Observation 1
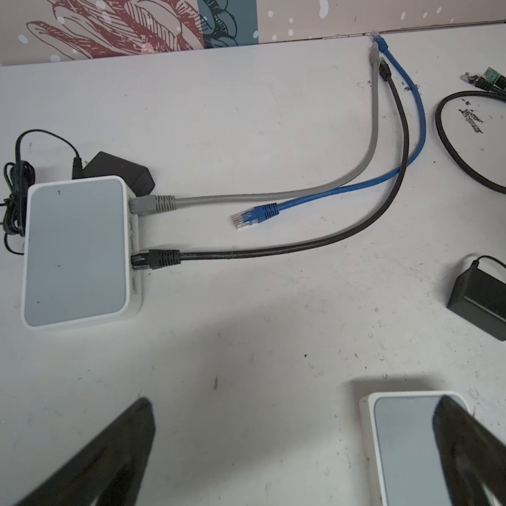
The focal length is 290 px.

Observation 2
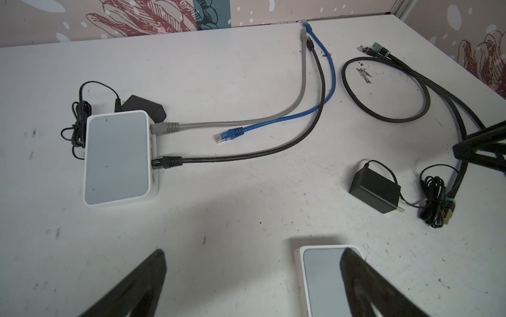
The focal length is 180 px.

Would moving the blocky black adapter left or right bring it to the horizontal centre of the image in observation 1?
left
